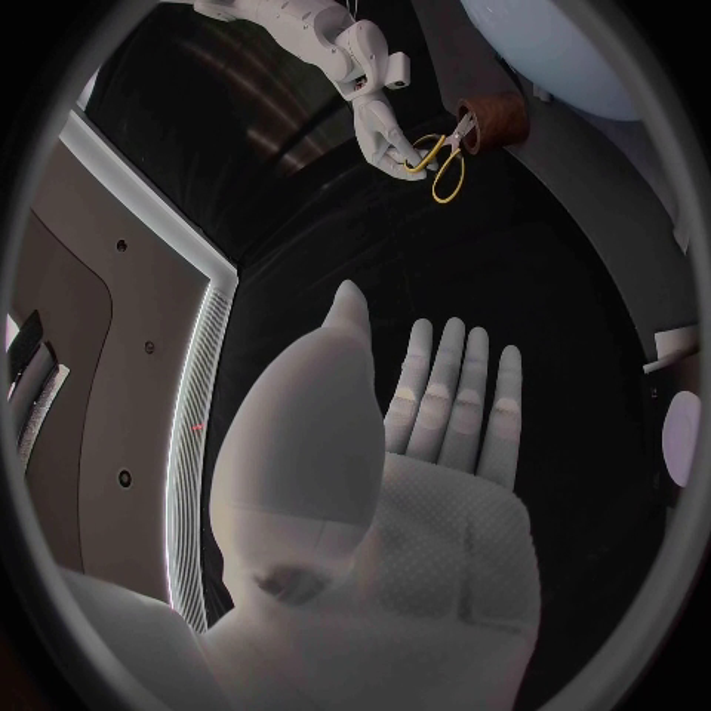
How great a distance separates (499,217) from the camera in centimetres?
59.4

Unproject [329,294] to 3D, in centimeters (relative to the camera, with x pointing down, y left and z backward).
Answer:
(-22.3, 12.2, -88.1)

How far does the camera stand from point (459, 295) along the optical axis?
0.606 metres

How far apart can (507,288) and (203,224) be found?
187.0 cm

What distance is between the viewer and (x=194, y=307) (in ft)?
3.703

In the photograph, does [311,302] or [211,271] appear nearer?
[311,302]

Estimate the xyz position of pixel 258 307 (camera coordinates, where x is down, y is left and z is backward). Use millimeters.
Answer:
(-246, 623, -1169)

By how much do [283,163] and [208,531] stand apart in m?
1.854

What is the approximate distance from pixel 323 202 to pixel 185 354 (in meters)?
1.215

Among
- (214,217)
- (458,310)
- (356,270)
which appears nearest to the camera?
(458,310)

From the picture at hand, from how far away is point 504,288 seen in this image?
537 mm

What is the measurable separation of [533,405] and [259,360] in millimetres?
1159

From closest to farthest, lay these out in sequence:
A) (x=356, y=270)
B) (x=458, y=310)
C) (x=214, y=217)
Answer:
(x=458, y=310)
(x=356, y=270)
(x=214, y=217)

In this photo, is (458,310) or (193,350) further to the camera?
(193,350)

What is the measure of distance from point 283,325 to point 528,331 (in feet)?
3.368

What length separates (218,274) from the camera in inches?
52.21

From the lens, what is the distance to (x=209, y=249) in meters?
1.251

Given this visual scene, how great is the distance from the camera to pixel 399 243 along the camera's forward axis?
78.1 cm

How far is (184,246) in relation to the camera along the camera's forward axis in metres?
1.051

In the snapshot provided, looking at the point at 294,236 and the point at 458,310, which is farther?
the point at 294,236

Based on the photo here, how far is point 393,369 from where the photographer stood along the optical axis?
64.6 cm

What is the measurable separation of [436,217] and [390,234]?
0.210 m

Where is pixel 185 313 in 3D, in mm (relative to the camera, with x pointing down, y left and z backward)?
(-231, 1163, -1062)
